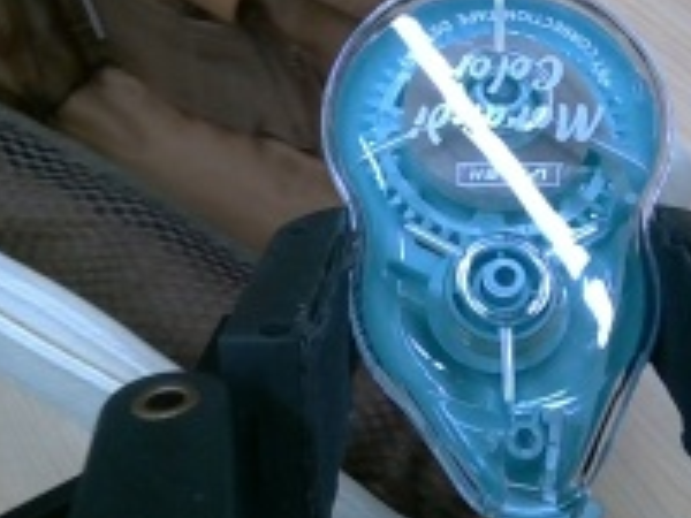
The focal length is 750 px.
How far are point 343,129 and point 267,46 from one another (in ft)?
0.426

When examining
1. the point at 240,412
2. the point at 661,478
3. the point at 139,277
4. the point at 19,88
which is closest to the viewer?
the point at 240,412

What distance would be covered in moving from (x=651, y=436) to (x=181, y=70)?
18.9 cm

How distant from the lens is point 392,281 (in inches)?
3.55

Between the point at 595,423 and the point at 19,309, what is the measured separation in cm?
12.8

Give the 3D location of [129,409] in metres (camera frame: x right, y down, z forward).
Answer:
(-0.018, 0.013, 0.069)

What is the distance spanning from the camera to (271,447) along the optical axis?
0.241ft

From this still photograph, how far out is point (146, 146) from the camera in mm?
277

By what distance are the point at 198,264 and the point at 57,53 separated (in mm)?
111

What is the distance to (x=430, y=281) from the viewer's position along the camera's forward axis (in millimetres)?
88

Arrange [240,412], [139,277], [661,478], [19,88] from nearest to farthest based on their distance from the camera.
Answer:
[240,412] → [139,277] → [661,478] → [19,88]

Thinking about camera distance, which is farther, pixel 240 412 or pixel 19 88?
pixel 19 88

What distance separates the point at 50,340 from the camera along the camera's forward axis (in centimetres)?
16.6

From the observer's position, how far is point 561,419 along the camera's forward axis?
0.082 metres

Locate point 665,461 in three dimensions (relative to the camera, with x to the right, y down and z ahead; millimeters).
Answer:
(97, 61, 221)

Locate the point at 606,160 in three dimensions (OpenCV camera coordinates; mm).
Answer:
(32, -12, 88)

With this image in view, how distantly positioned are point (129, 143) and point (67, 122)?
0.023m

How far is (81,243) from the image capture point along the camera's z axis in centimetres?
19.9

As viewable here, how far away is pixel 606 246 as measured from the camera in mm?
87

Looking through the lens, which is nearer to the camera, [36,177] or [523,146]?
[523,146]

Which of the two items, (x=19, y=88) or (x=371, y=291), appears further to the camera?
(x=19, y=88)

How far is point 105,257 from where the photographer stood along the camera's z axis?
197mm
